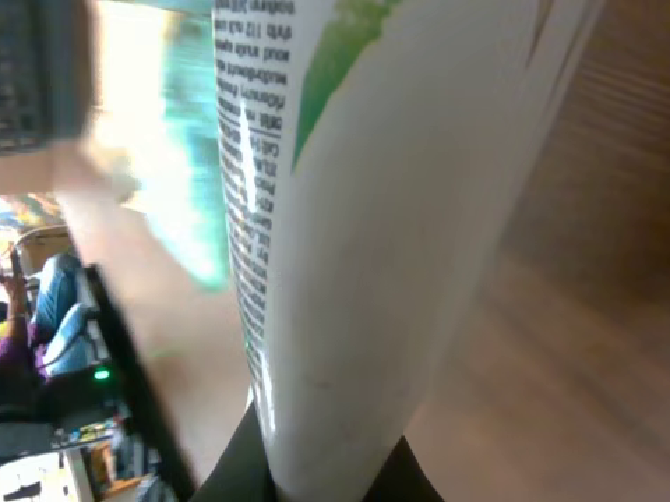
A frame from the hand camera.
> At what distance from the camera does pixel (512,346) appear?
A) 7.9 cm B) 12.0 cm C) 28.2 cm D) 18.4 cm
B) 12.0 cm
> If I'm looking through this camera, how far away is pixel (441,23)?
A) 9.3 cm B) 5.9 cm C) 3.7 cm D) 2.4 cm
B) 5.9 cm
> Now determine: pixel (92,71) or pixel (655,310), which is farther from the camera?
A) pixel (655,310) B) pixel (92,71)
B) pixel (92,71)
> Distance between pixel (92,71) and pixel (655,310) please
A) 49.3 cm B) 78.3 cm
A) 49.3 cm
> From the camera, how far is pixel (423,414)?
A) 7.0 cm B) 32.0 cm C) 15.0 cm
C) 15.0 cm
